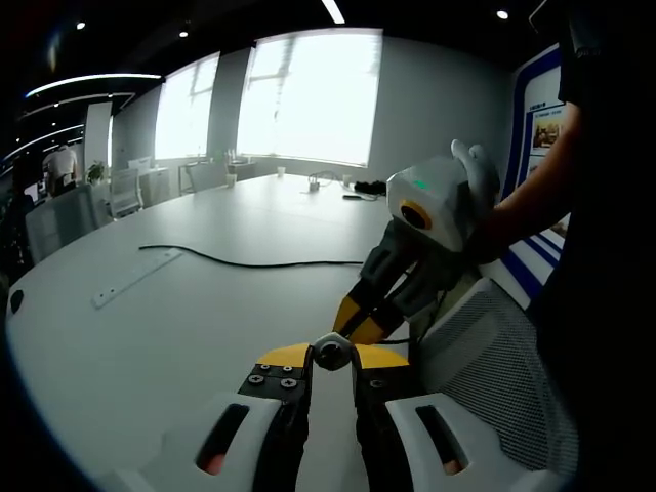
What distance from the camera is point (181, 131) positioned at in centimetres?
284.1

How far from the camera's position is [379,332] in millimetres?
172

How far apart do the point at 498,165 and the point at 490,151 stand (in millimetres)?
179

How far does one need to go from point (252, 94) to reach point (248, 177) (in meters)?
1.280

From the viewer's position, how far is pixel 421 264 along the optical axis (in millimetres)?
180

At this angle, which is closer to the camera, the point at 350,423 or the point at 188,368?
the point at 350,423

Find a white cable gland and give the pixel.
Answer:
[332,350]

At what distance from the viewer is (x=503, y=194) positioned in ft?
5.022

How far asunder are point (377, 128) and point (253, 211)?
1.890 m

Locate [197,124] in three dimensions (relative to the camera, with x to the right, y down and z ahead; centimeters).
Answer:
(-230.8, -212.9, 273.4)

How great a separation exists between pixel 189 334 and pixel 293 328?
178 millimetres

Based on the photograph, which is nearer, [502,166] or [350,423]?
[350,423]

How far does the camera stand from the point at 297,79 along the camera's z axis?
7.064 ft

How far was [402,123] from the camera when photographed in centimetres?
197.3

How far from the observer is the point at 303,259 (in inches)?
21.68

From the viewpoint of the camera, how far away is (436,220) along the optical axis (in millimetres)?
134

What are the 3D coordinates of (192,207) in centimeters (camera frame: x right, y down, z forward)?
(-64.8, -19.2, 84.3)

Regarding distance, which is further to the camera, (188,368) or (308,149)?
(308,149)
